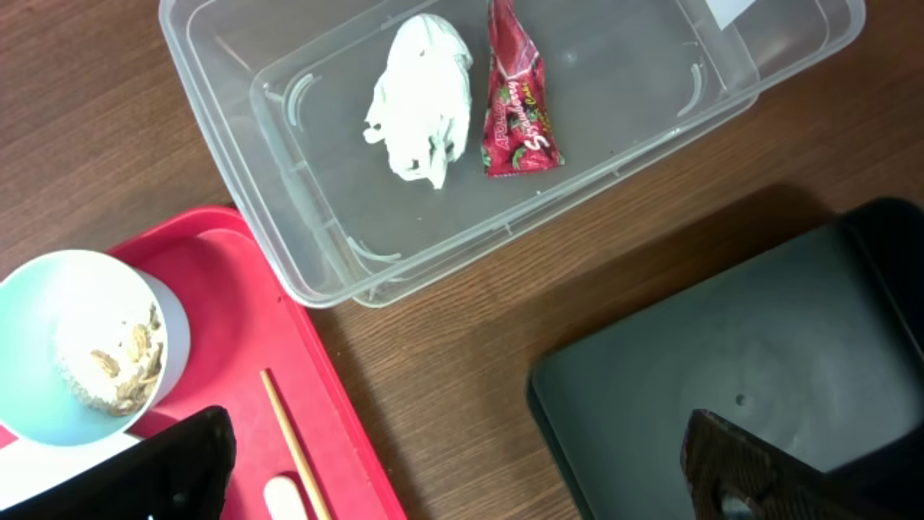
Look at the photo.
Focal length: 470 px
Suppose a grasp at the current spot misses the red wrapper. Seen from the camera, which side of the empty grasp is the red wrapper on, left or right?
right
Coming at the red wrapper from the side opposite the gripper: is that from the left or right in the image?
right
